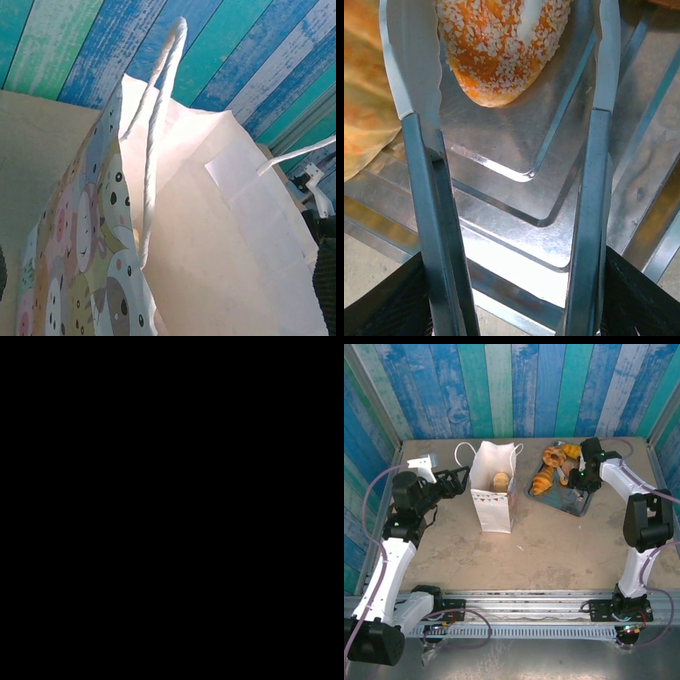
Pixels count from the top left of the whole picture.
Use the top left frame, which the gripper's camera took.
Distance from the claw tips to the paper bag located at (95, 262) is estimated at 99 mm.
